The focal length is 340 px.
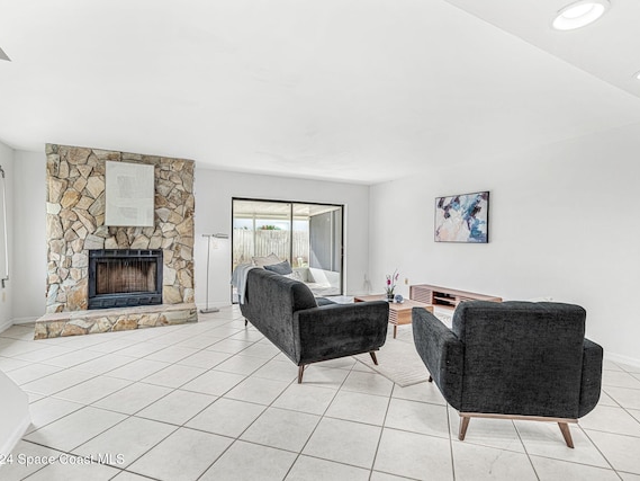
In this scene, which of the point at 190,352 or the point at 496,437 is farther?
the point at 190,352

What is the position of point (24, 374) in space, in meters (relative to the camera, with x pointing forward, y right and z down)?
(3.12, -2.64, 1.20)

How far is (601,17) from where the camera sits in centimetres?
135

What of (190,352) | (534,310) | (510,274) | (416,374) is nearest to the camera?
(534,310)

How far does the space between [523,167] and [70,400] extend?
5277mm

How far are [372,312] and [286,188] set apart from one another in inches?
156

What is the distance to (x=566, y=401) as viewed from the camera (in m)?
1.93

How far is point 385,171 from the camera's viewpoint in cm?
576

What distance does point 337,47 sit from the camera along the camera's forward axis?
80.4 inches

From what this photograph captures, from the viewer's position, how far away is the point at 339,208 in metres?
7.28

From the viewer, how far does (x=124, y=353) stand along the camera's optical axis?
370cm

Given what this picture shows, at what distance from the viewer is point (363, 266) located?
7.41 meters

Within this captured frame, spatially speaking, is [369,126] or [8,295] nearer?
[369,126]

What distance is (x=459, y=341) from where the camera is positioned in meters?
2.01

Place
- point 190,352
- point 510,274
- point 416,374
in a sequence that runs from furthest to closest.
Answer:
point 510,274
point 190,352
point 416,374

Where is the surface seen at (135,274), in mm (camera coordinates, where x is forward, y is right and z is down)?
(5143, -2748, 503)

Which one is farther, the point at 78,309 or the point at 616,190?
the point at 78,309

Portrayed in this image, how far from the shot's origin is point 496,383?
6.49 feet

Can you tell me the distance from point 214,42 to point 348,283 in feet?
18.9

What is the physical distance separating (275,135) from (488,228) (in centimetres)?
321

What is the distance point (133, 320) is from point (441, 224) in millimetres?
4741

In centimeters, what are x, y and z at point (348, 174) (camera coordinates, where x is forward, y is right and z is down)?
(600, 51, -119)

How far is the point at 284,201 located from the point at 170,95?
3783 millimetres
